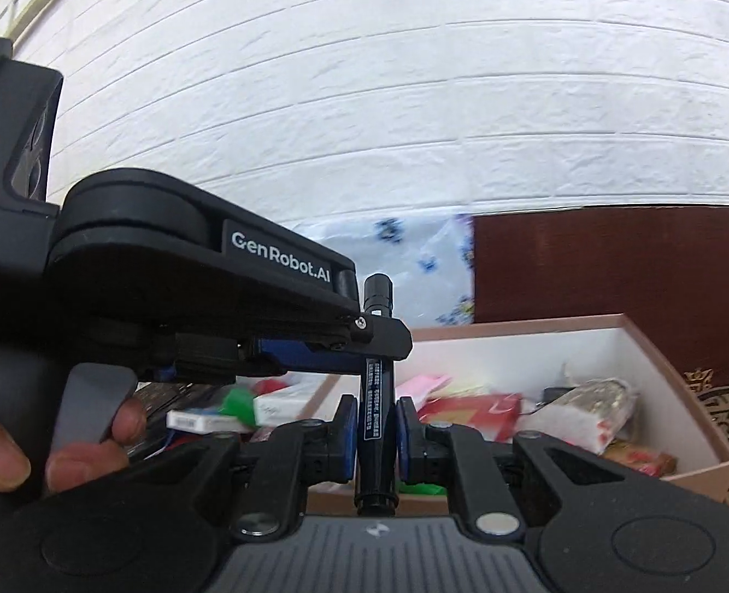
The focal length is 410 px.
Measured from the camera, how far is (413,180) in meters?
0.464

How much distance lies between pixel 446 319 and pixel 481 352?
2.15 inches

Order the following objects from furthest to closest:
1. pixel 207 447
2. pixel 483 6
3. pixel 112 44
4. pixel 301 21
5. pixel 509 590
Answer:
pixel 112 44 → pixel 301 21 → pixel 483 6 → pixel 207 447 → pixel 509 590

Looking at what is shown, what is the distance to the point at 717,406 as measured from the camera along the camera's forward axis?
327mm

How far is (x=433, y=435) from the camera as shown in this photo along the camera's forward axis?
0.097 metres

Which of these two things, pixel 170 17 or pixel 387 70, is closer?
pixel 387 70

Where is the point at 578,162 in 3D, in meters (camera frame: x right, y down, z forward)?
(0.247, -0.158, 0.410)

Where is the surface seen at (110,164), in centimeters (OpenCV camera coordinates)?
(-43.2, -22.5, 57.0)

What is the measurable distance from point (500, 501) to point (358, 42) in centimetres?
51.9

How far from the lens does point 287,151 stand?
1.618ft

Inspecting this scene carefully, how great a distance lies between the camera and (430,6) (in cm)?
40.8

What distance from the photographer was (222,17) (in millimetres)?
471

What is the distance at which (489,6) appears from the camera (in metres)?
0.391

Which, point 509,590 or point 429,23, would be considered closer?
point 509,590

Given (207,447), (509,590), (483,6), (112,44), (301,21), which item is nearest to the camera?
(509,590)

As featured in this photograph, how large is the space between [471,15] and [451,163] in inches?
7.77

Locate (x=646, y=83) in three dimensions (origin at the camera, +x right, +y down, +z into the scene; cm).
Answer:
(34.1, -26.5, 36.1)

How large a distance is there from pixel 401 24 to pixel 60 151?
665 mm

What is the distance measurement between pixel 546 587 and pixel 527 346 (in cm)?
40.4

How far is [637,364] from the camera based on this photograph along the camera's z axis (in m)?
0.323

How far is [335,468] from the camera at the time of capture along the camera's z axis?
88 millimetres

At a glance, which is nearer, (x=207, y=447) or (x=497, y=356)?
(x=207, y=447)

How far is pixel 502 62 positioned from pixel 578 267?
25.5cm
